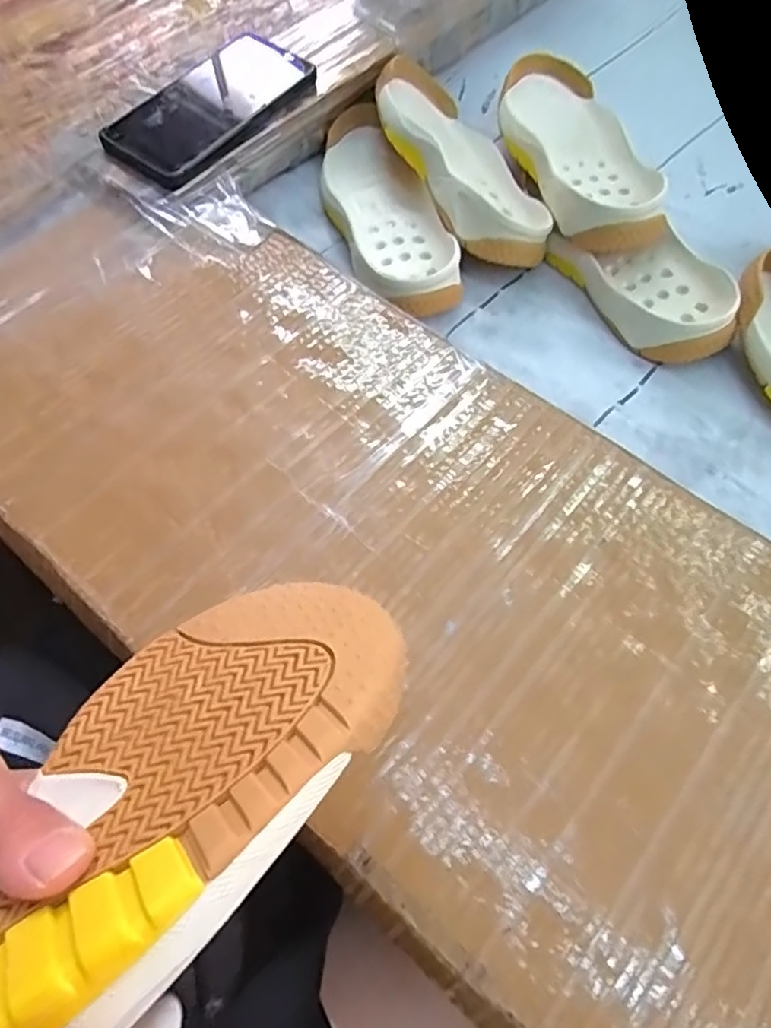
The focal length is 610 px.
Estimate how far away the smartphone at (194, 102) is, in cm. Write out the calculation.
Edge pixels: (130, 167), (295, 54)
Actual size across the view ≈ 15.5 cm
Size in the image = √((295 - 130)² + (167 - 54)²) = 200 px
Distance = focal length · actual size / size in the image = 610 · 15.5 / 200 = 47.3 cm
